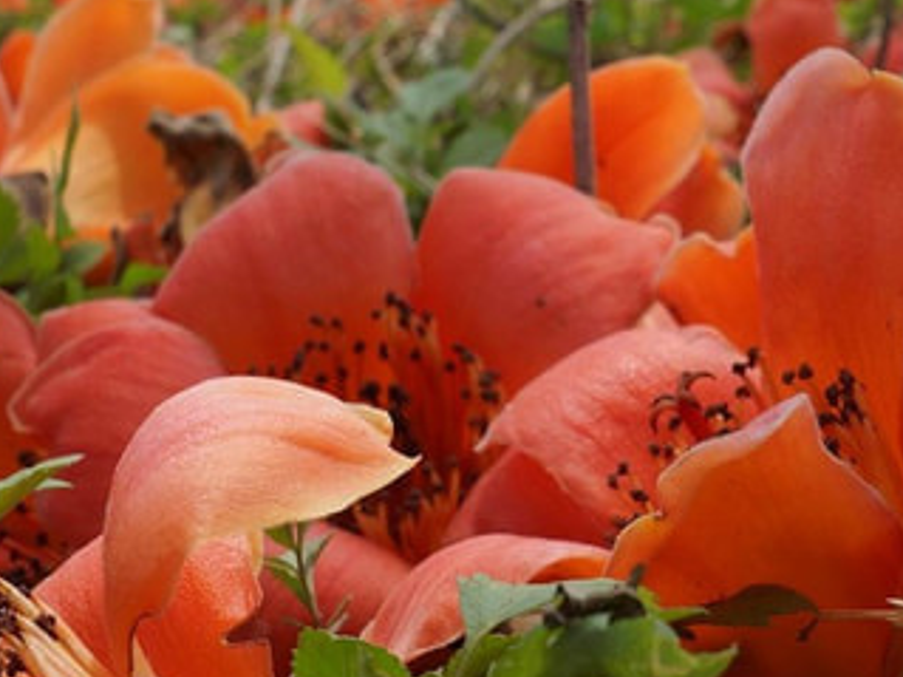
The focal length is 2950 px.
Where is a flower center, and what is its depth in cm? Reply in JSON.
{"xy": [417, 412], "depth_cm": 58.8}
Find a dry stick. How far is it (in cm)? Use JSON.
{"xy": [581, 94], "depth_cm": 61.4}
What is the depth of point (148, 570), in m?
0.41
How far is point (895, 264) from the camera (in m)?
0.49
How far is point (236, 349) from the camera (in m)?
0.57
